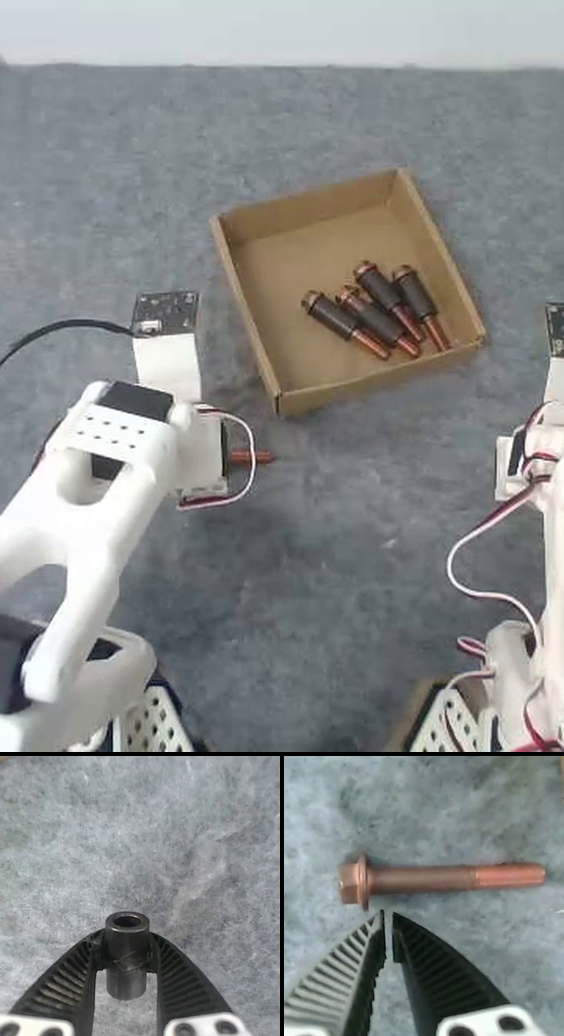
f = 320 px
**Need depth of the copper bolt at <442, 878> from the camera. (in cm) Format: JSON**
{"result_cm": 12.0}

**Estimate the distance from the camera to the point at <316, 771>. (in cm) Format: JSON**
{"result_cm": 11.3}

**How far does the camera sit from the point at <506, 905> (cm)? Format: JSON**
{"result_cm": 13.2}

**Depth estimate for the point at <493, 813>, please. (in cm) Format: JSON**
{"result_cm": 12.0}

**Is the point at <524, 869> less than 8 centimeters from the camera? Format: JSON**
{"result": false}

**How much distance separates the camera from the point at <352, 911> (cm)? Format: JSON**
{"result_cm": 13.2}

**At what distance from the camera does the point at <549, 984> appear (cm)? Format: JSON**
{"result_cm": 14.6}

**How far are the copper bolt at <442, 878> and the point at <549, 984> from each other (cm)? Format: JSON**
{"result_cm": 7.2}

